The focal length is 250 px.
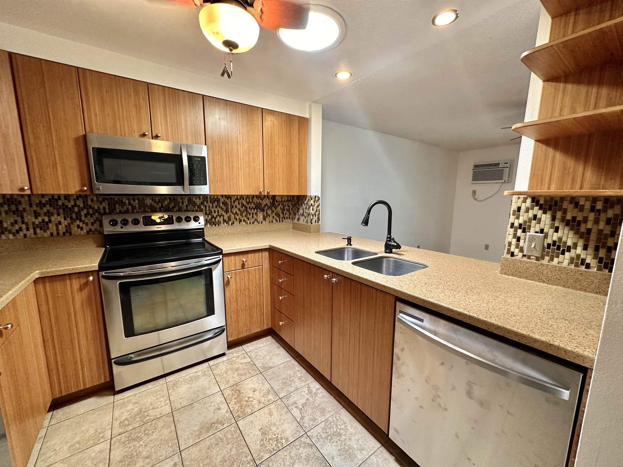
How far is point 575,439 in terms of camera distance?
2.32ft

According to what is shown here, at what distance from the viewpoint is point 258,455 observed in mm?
1271

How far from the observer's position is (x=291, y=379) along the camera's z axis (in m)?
1.80

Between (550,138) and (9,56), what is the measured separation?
2897 millimetres

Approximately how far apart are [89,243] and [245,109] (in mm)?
1695

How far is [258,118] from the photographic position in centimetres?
233

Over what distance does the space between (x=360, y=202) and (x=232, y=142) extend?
7.20ft

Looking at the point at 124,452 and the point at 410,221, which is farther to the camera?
the point at 410,221

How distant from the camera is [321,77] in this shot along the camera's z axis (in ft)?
6.57

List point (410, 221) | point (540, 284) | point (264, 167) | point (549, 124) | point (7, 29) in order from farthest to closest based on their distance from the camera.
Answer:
point (410, 221) > point (264, 167) > point (7, 29) > point (540, 284) > point (549, 124)

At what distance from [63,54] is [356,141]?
3045mm

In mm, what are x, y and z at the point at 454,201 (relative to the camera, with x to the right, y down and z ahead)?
(3267, -739, 5652)

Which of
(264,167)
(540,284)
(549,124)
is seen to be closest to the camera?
(549,124)

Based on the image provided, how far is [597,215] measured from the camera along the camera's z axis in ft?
3.43

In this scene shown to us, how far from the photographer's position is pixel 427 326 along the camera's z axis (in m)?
1.03

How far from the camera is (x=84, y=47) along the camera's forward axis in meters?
1.59

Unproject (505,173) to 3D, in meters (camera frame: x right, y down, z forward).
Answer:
(3.69, -1.14, 4.70)

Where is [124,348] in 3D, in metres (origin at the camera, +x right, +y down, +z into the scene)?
(-1.24, 0.76, 1.64)

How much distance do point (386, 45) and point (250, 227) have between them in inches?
77.2

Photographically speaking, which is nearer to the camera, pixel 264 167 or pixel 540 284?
pixel 540 284

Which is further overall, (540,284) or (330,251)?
(330,251)

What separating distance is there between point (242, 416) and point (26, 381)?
3.57ft

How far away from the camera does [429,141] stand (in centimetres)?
452
